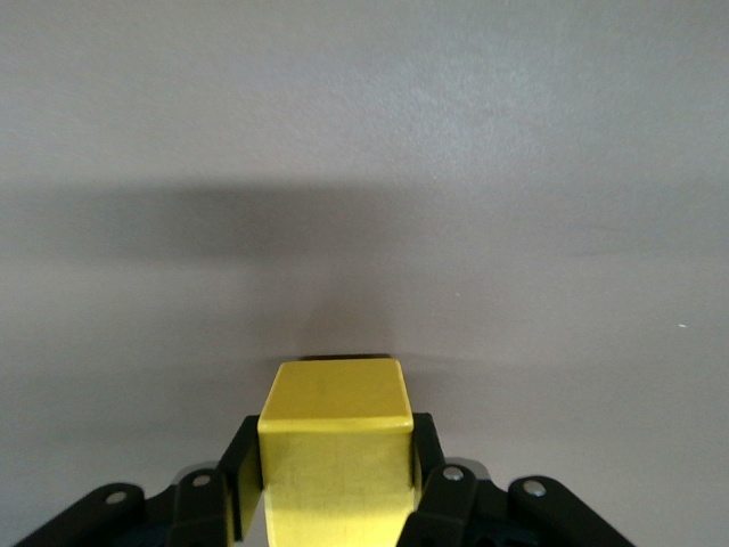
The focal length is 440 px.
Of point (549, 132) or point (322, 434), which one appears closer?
point (322, 434)

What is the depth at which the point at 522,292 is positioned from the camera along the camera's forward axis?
0.586 feet

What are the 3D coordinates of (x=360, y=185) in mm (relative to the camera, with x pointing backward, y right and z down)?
(-166, -3, -34)

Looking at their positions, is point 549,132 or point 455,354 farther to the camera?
point 455,354

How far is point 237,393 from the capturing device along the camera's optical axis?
18.7cm

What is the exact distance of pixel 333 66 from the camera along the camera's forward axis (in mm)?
156

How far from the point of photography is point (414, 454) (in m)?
0.139

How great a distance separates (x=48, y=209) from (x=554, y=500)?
0.193 m

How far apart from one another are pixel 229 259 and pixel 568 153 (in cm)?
13.6

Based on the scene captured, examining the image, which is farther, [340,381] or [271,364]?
[271,364]

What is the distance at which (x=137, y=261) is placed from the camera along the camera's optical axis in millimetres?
172

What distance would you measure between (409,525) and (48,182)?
6.73 inches

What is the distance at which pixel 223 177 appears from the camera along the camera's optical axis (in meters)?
0.164

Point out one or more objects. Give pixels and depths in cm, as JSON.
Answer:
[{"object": "yellow block", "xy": [333, 416], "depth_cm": 14.0}]

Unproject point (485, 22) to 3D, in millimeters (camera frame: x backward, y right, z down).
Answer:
(-153, 42, -89)

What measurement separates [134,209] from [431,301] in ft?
0.394

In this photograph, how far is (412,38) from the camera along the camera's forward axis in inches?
6.06

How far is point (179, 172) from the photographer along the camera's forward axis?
16.4 cm
